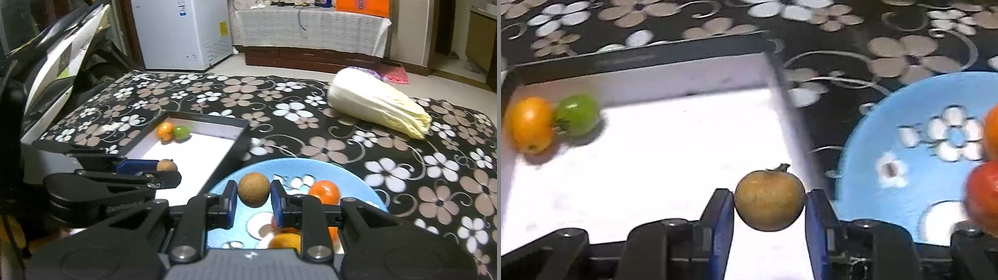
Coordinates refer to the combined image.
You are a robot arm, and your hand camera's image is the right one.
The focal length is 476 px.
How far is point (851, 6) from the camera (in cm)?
42.3
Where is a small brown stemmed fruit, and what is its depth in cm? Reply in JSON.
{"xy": [769, 199], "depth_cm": 15.1}
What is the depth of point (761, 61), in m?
0.311
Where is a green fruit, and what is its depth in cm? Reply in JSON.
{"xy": [578, 114], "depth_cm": 27.5}
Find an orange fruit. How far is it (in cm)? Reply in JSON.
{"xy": [530, 125], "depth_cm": 25.9}
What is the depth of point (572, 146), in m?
0.280
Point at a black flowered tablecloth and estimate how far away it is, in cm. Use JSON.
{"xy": [644, 1], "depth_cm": 42.9}
